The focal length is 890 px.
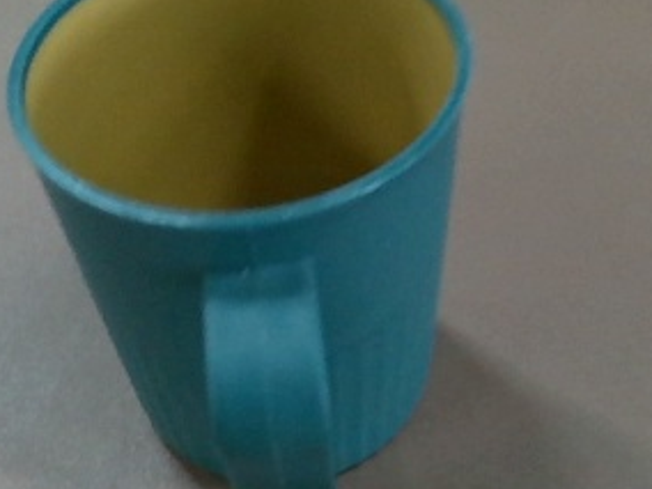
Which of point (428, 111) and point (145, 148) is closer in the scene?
point (428, 111)

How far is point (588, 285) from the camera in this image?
0.801ft

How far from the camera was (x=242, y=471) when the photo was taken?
5.56 inches

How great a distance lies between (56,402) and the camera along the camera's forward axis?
0.228 metres

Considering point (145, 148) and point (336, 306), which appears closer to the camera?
point (336, 306)

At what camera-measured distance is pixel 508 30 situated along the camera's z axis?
12.78 inches

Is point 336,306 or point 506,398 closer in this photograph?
point 336,306

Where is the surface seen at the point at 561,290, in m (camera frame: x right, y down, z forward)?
(0.065, 0.013, 0.244)

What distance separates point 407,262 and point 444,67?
37 mm

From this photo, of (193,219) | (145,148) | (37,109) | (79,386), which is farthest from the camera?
(79,386)

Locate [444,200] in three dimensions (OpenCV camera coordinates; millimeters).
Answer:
(22, -8, 164)

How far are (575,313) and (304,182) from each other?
0.081 meters

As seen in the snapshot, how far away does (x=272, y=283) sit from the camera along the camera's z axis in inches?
5.47

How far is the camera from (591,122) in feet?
0.950

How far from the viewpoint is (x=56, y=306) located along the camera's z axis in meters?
0.249

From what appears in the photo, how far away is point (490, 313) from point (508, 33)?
128 mm

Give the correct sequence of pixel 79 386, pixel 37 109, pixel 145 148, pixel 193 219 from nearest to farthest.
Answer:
pixel 193 219
pixel 37 109
pixel 145 148
pixel 79 386

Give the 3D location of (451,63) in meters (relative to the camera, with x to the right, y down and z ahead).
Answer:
(0.023, -0.033, 0.163)

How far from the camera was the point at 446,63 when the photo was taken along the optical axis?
0.542 ft

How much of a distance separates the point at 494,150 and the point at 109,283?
0.159 meters

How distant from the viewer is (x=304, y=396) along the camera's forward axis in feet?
0.436

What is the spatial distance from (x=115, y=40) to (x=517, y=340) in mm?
124

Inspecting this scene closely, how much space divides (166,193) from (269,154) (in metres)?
0.028
